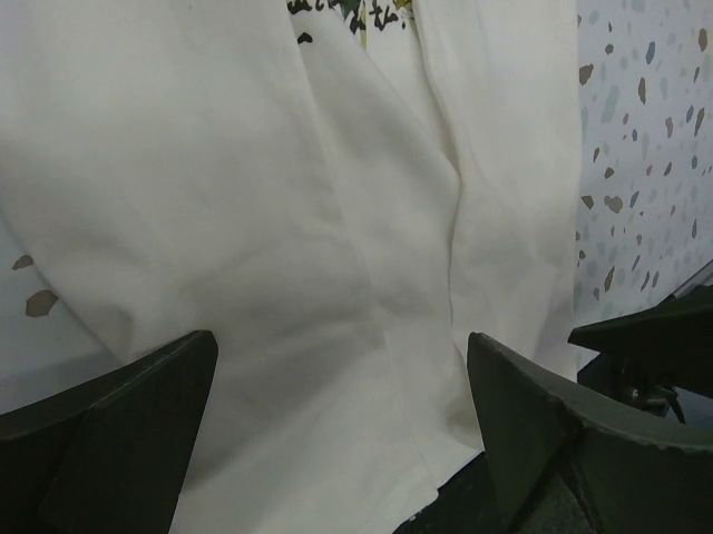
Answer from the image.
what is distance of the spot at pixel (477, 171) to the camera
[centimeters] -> 21.8 centimeters
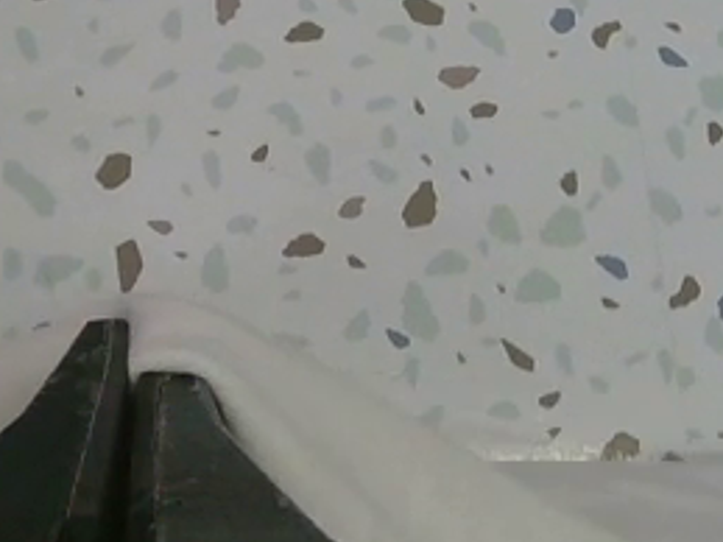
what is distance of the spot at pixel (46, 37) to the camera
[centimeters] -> 48.7 centimeters
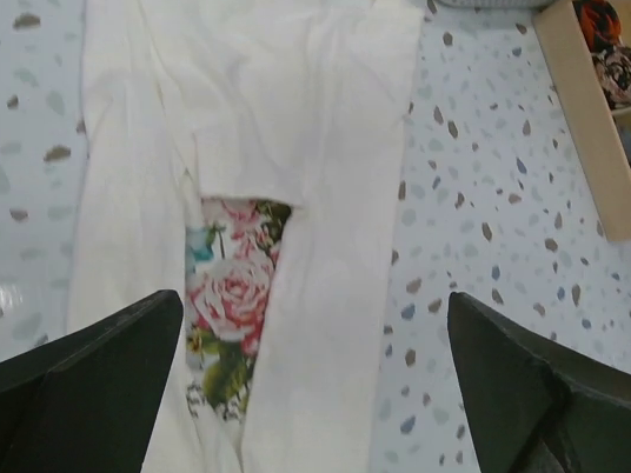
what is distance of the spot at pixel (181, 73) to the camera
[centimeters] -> 39.3 centimeters
